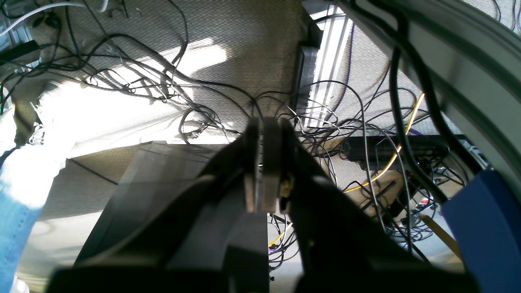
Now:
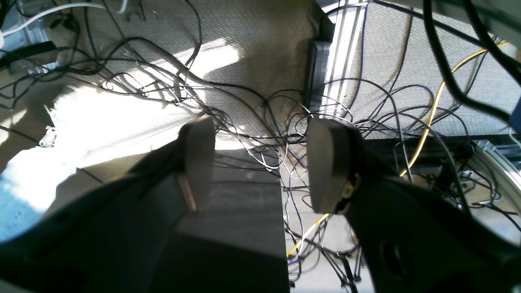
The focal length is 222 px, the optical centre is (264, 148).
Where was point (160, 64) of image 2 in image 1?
[146, 61]
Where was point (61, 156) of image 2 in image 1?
[51, 152]
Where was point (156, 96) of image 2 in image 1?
[143, 92]
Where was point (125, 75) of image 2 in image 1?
[110, 72]
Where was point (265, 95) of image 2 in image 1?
[253, 94]
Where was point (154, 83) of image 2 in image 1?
[140, 79]
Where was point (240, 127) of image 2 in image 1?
[228, 124]
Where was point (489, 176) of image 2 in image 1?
[462, 173]
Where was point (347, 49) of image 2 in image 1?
[335, 53]
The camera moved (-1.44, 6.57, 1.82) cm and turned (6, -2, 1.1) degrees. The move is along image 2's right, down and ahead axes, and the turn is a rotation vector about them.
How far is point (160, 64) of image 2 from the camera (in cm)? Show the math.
In image 1: (146, 61)
Lens distortion: small
With the camera's turn undone = (146, 61) rotated by (-6, 2, -1.1) degrees = (158, 90)
Disparity in y = 90 − 64 = 26 px
Pixels from centre = 90 − 148 = -58 px
Depth = (focal length × move down − pixels from centre × move ahead) ÷ disparity = (222 × 6.57 − (-58) × 1.82) ÷ 26 = (1458.54 − (-105.56)) ÷ 26 = 1564.1 ÷ 26 = 60.2 cm
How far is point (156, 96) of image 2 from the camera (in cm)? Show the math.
In image 1: (143, 92)
Lens distortion: small
With the camera's turn undone = (143, 92) rotated by (-6, 2, -1.1) degrees = (154, 119)
Disparity in y = 119 − 96 = 23 px
Pixels from centre = 119 − 148 = -29 px
Depth = (focal length × move down − pixels from centre × move ahead) ÷ disparity = (222 × 6.57 − (-29) × 1.82) ÷ 23 = (1458.54 − (-52.78)) ÷ 23 = 1511.32 ÷ 23 = 65.7 cm
